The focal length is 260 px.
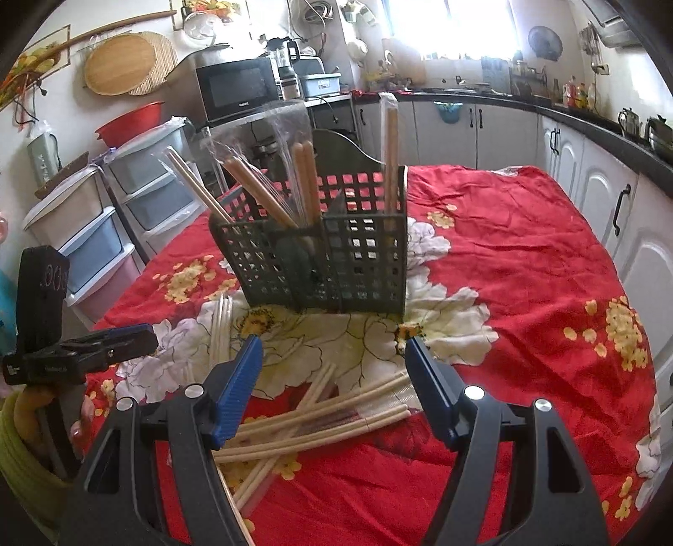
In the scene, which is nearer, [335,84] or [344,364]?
[344,364]

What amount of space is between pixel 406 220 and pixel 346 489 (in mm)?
188

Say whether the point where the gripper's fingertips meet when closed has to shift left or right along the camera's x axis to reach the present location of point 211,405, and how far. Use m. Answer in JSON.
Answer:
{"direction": "left", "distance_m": 0.041}

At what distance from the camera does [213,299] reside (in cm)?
30.4

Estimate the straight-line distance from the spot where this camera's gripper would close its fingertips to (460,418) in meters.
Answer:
0.07

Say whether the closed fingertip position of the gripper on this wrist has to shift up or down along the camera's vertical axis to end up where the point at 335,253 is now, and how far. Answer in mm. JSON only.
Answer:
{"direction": "up", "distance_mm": 55}

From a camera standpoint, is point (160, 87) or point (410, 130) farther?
point (410, 130)

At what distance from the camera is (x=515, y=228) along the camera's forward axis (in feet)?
0.94

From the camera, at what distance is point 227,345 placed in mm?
240

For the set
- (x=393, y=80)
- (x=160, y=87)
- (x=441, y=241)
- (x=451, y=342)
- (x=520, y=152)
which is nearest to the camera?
(x=451, y=342)

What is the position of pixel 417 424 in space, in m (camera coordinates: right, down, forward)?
(0.059, 0.105, 0.154)

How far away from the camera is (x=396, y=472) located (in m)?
0.13

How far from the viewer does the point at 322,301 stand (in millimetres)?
253

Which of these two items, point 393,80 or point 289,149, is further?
point 393,80

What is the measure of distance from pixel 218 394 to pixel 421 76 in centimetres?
234.7

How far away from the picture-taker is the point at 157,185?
709mm

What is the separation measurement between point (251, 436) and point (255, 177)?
0.605 feet

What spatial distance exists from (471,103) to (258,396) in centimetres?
174.0

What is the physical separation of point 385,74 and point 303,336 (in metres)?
2.19

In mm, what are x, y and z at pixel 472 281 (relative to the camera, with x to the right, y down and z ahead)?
(144, 5, 240)

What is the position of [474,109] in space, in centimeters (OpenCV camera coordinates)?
(85.4, -101.9, 115.7)

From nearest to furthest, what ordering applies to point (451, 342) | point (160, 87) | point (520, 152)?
point (451, 342) < point (160, 87) < point (520, 152)

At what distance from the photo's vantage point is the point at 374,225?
0.18m

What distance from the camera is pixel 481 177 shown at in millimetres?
416

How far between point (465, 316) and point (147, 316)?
40.1cm

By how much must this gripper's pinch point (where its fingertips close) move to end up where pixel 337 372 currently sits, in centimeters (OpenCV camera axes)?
(0.1, 4.2, 7.1)

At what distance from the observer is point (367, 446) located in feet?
0.49
